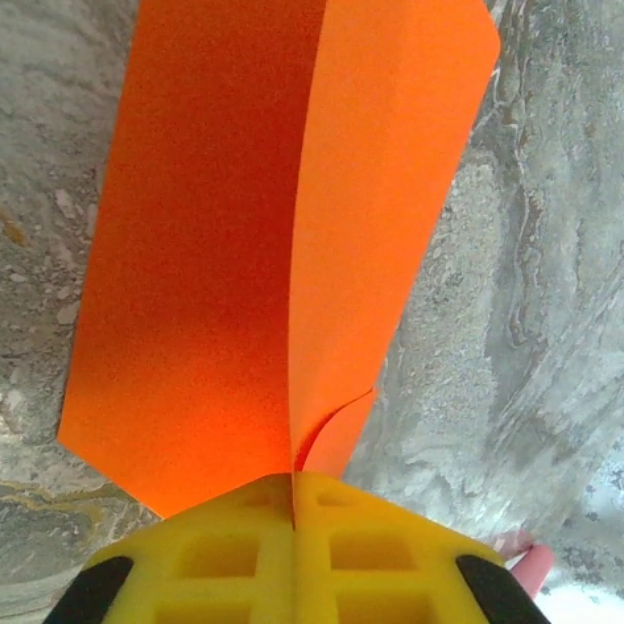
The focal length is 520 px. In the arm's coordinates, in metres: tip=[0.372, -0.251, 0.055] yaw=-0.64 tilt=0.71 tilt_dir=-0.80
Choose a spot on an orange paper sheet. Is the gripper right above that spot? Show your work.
Orange paper sheet: at (293, 125)
Going straight down, the gripper lands at: (205, 419)
Gap right in the image ≈ 0.025 m
Gap up in the image ≈ 0.056 m
Image right, in the arm's axes = (cos(yaw), sin(yaw)) = (cos(-0.64), sin(-0.64)) = (0.802, -0.597)
Image up, in the arm's axes = (-sin(yaw), cos(yaw)) = (0.597, 0.802)
Move = gap right × image right + gap up × image up = 0.025 × (0.802, -0.597) + 0.056 × (0.597, 0.802) = (0.053, 0.030) m
New position = tip + move = (0.372, -0.251) + (0.053, 0.030) = (0.425, -0.221) m
Distance to move = √(0.053² + 0.030²) = 0.061 m
Lined up (within 0.02 m)? 0.061 ≥ 0.02, so no
